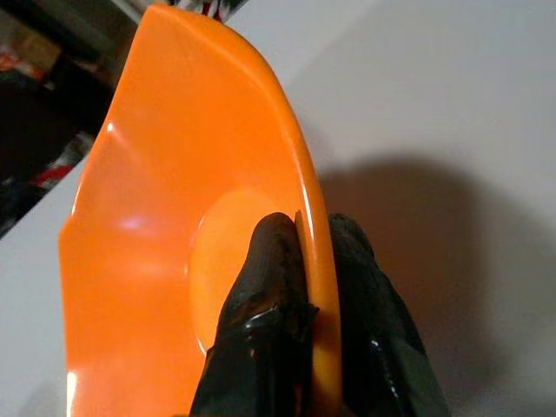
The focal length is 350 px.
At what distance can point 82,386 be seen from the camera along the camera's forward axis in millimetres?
184

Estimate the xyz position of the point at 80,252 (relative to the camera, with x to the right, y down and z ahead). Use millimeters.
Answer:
(-113, 27, 203)

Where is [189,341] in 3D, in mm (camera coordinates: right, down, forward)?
(-46, 72, 186)

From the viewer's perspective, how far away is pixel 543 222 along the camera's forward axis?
0.109 meters

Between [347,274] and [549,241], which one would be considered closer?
[347,274]

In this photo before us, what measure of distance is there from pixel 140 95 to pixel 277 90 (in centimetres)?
10.4

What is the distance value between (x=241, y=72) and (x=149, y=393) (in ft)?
0.554

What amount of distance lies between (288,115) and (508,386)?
0.096 metres

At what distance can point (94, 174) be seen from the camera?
0.620 feet

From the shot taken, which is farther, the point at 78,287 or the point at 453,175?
the point at 78,287

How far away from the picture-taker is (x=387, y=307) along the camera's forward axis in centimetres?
6.3

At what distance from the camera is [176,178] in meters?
0.180

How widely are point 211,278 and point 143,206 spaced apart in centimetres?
5.7

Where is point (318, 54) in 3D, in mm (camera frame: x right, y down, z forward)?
(27, -98, 230)

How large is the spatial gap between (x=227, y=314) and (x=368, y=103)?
0.483 feet

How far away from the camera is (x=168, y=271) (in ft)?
0.649

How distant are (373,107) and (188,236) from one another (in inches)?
4.66

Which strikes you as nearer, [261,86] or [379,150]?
[261,86]

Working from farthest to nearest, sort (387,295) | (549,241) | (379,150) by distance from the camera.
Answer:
1. (379,150)
2. (549,241)
3. (387,295)

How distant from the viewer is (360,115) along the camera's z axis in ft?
0.596

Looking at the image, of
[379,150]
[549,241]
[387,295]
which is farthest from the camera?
[379,150]

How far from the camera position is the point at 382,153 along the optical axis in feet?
0.537

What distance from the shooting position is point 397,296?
6.7 cm
